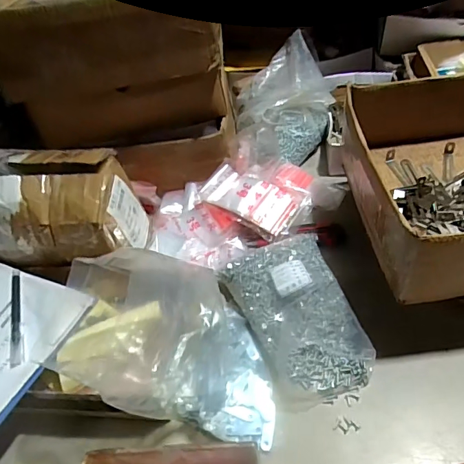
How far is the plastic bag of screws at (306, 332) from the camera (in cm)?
58.7
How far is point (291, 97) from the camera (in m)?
0.775
